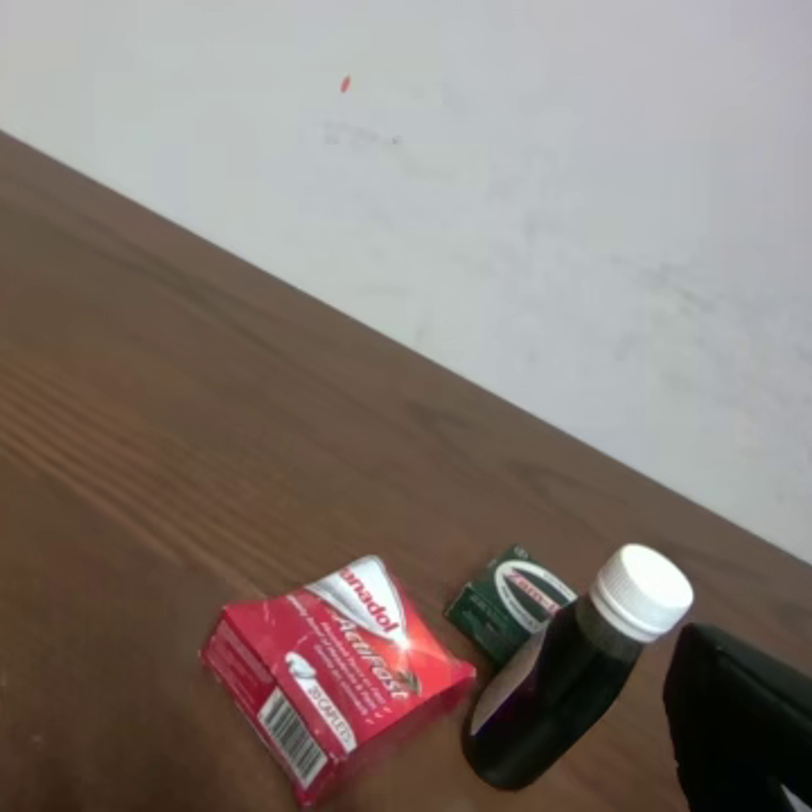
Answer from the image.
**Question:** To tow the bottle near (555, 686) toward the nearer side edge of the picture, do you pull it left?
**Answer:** No

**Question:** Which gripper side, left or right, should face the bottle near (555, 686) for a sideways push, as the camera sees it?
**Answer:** Right

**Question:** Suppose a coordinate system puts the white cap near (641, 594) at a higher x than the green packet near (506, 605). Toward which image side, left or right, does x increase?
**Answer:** Right

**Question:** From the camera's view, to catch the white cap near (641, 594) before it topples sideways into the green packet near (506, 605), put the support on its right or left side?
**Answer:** Left

